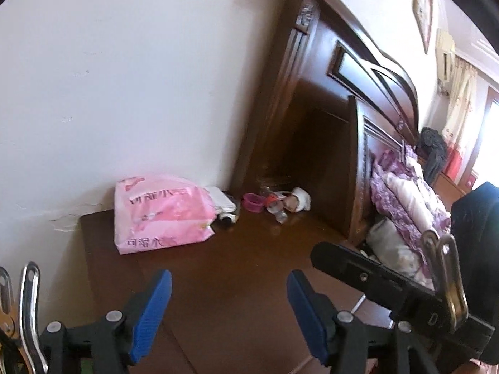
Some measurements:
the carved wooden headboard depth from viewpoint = 41.6 cm
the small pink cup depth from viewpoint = 42.9 cm
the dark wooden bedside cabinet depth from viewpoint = 31.0 cm
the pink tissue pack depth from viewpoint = 27.2 cm
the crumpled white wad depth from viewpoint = 42.8 cm
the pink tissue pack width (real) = 13.5 cm
